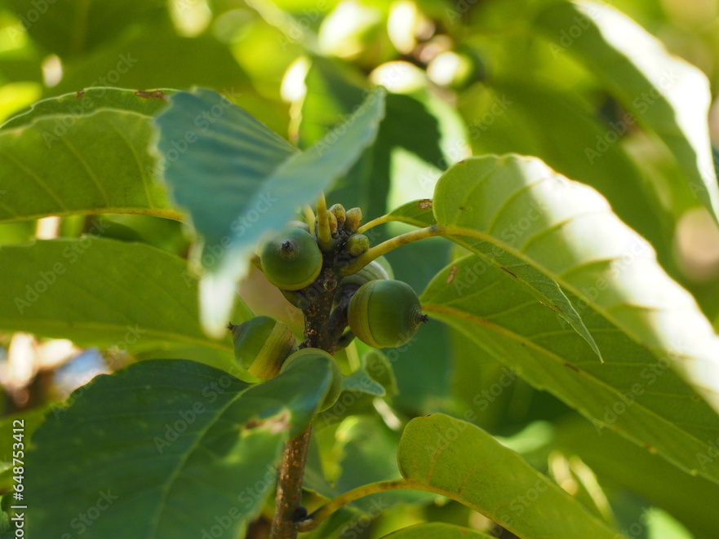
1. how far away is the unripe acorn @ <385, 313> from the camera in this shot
0.233 m
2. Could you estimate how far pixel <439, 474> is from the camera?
0.251 m
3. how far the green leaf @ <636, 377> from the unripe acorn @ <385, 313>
0.061 m
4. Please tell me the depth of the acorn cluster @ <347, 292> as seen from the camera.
0.245 m
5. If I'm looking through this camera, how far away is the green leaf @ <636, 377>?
0.255 m
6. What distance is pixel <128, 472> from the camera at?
0.205 m
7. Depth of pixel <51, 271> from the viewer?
0.277 m
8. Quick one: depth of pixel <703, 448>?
0.250 m
